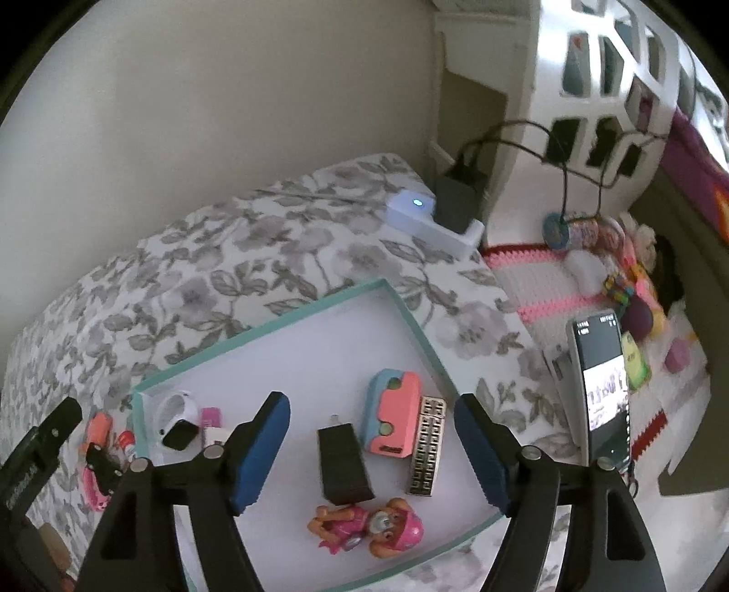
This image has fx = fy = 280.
(1) How far into the scene is the black charger at (x=342, y=465), counting from the camera in m? A rough figure will do.
Solution: 0.16
(2) am i right that the phone at (x=602, y=383) is further from camera than the white power strip at (x=433, y=223)
Solution: no
(3) How far back from the lens is the teal-rimmed white tray at (x=319, y=310) in m? A rough figure will do.
Solution: 0.25
(4) The coral-and-blue case at (x=394, y=424) and the pink crocheted mat at (x=538, y=283): which one is nearer to the camera?
Solution: coral-and-blue case
(5) Which one is more distant from the lens: the spot at (x=152, y=245) or the spot at (x=450, y=397)?
Solution: spot at (x=152, y=245)
(6) How far into the scene is the patterned lighter at (x=426, y=451), counting from the camera in m? A rough figure will do.
Solution: 0.19
